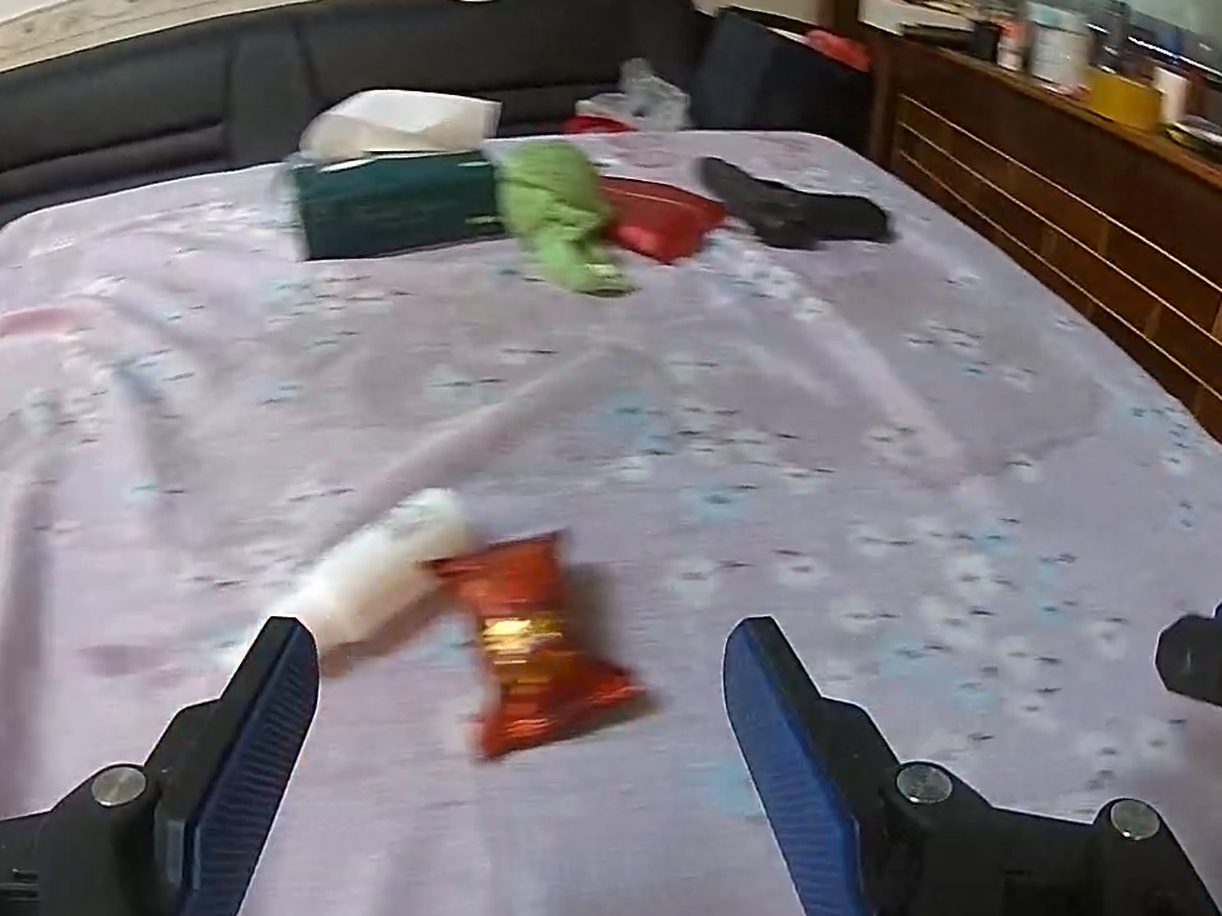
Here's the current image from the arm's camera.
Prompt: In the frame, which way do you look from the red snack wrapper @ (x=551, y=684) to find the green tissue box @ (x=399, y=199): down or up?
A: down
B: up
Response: B

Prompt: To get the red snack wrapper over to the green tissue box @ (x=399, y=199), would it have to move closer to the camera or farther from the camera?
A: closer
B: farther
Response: B

